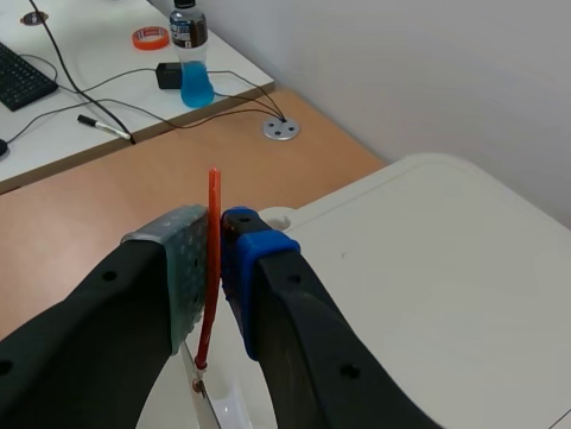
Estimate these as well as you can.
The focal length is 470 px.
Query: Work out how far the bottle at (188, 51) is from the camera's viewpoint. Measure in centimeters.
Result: 87.6
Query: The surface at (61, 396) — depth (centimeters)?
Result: 6.6
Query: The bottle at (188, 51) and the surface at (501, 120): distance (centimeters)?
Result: 56.6
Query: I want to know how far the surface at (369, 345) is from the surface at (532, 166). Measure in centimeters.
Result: 38.4
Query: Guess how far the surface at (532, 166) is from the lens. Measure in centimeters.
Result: 61.6
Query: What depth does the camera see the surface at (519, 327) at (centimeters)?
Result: 39.2
